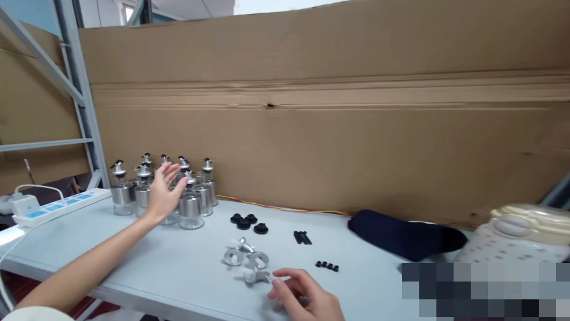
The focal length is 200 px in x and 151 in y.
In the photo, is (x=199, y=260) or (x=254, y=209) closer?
(x=199, y=260)

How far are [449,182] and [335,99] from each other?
0.36 m

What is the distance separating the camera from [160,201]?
29.2 cm

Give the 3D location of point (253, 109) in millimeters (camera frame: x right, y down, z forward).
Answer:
(-83, -170, 534)

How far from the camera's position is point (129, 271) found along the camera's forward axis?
0.25m

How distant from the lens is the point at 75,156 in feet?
1.54

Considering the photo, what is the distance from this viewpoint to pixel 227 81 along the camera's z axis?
1.712ft

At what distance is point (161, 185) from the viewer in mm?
304

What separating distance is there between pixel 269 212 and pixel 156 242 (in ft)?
0.99

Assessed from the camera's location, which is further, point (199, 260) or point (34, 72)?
point (34, 72)

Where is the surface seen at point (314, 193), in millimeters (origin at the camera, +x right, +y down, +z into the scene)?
(73, 123, 603)

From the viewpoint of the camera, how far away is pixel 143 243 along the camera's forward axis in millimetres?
323

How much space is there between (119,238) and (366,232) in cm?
49.7

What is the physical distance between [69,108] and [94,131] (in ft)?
0.34

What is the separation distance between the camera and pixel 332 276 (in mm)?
364

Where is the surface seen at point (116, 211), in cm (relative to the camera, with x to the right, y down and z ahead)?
(-43.2, 17.6, 40.8)

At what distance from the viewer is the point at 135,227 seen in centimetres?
25.7

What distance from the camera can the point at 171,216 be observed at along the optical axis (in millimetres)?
441

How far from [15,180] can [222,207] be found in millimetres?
552

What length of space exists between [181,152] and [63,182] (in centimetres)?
96.8
